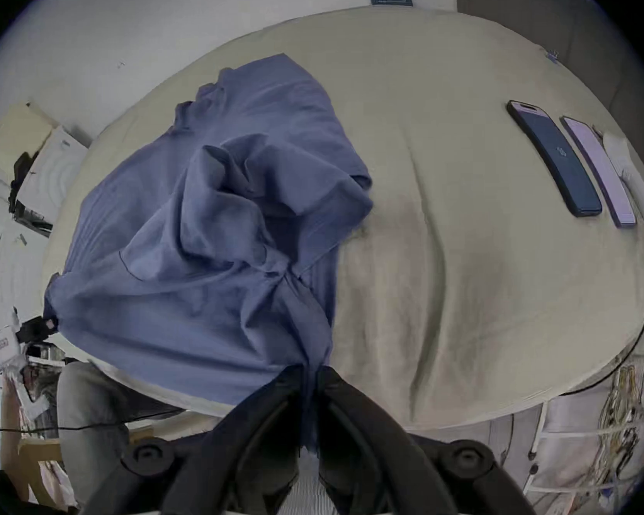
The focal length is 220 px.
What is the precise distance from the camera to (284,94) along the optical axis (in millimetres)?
197

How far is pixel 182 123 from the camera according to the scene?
0.232 metres

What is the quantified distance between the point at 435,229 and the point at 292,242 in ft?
0.307

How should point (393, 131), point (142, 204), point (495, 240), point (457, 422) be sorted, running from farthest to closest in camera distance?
point (142, 204) → point (393, 131) → point (495, 240) → point (457, 422)

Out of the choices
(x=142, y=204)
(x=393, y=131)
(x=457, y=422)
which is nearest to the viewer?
(x=457, y=422)

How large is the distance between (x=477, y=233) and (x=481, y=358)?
0.081m

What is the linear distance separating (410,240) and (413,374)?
8.3 cm

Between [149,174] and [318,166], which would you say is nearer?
[318,166]

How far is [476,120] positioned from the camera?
15.4cm

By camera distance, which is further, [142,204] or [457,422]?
[142,204]

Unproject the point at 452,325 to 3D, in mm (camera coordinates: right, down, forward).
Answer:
(79, 39, 113)

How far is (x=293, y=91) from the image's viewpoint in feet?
0.641

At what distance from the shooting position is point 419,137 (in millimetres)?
159

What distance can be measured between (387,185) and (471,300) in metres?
0.096

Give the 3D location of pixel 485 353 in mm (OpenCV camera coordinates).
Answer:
(103, 57, 103)

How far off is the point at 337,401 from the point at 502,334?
11.4 centimetres

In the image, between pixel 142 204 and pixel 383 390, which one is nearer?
pixel 383 390

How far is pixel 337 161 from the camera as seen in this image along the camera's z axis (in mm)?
154

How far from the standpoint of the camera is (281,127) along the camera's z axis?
0.179m

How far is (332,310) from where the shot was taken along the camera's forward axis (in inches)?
5.18

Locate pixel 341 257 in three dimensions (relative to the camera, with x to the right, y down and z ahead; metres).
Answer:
(0.013, 0.000, 0.141)

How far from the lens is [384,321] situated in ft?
0.404

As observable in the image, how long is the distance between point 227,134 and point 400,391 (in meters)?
0.276
